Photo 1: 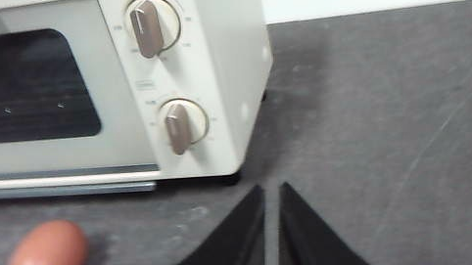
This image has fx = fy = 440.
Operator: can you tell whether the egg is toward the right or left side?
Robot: left
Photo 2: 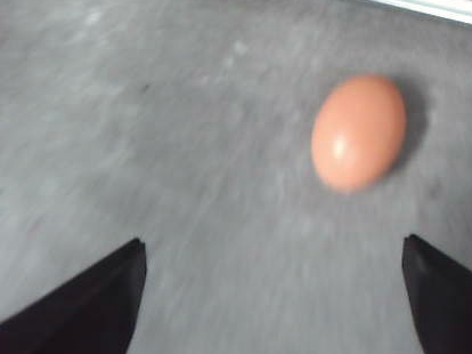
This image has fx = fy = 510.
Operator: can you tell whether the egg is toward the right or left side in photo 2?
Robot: right
